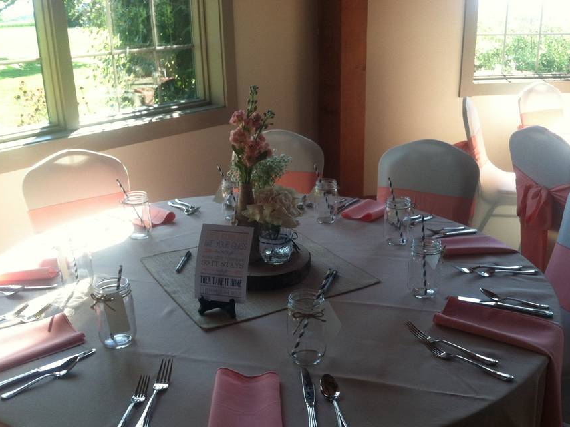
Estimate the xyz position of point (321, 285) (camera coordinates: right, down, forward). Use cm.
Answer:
(10, 19, 153)

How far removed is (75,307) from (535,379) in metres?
1.05

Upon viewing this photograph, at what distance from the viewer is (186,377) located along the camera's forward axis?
1141mm

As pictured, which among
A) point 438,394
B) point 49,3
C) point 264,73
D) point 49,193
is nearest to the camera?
point 438,394

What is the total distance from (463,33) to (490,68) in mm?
404

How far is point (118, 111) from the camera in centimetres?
326

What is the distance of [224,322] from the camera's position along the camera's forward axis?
1346 mm

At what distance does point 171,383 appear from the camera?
1.12m

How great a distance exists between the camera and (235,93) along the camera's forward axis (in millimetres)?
3648

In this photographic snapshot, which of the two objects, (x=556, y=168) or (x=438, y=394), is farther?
(x=556, y=168)

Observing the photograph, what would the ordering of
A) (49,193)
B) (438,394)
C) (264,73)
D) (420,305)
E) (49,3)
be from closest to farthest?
(438,394), (420,305), (49,193), (49,3), (264,73)

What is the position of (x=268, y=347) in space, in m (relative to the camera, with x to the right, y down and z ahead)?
(-0.03, 0.28, 1.25)

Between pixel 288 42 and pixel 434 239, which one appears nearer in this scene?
pixel 434 239

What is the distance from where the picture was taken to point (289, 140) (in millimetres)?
2728

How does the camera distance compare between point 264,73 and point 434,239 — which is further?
point 264,73

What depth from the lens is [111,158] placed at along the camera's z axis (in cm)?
240

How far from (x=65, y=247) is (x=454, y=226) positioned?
3.94 ft

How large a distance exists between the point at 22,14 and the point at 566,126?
12.3 feet

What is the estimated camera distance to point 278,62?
388 cm

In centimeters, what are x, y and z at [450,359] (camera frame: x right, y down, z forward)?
(33, 30, 118)

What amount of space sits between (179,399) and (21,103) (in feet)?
7.37

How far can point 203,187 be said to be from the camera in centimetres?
363

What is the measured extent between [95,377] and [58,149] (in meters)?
1.98
